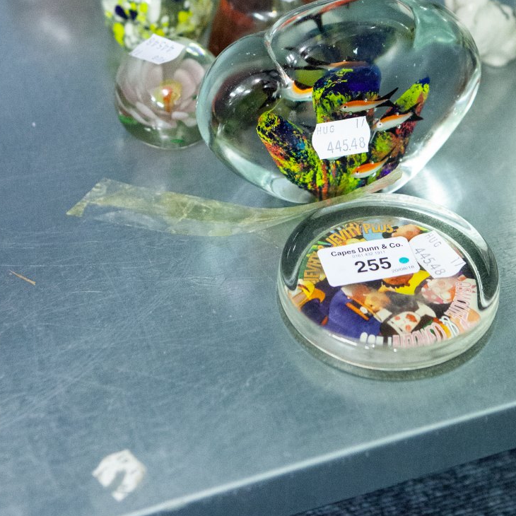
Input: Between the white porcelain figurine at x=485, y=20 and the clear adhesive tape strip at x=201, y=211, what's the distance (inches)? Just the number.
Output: 6.3
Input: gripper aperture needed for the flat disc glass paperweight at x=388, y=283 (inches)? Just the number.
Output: 3.3
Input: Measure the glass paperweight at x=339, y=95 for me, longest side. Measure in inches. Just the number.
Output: 4.5
